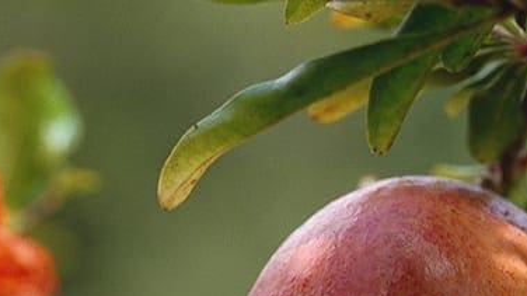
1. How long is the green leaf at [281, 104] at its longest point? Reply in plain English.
My estimate is 6.2 cm.
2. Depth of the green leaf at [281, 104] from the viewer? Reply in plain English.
Roughly 38.3 cm.
